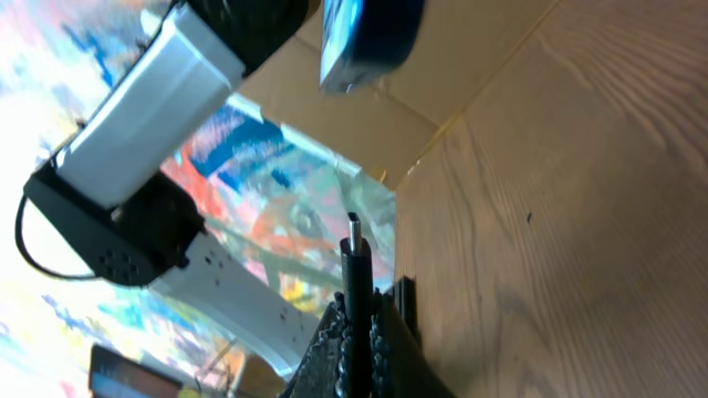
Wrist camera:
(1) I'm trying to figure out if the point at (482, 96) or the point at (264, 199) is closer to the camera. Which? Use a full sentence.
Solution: The point at (482, 96) and the point at (264, 199) differ in depth, and the closer of them is the point at (482, 96).
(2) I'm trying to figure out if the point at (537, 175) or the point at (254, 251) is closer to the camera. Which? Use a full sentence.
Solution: The point at (537, 175) and the point at (254, 251) differ in depth, and the closer of them is the point at (537, 175).
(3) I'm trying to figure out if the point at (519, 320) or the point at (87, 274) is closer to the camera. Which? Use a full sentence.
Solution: The point at (519, 320) and the point at (87, 274) differ in depth, and the closer of them is the point at (87, 274).
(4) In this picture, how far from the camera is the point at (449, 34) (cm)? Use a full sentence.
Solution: The camera sees the point at (449, 34) at a depth of 72.4 cm.
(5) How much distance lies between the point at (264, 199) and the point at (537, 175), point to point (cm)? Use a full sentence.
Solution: The straight-line distance between the point at (264, 199) and the point at (537, 175) is 75.8 cm.
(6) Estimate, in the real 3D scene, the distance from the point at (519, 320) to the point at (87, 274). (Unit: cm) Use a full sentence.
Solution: The point at (519, 320) and the point at (87, 274) are 42.1 cm apart.
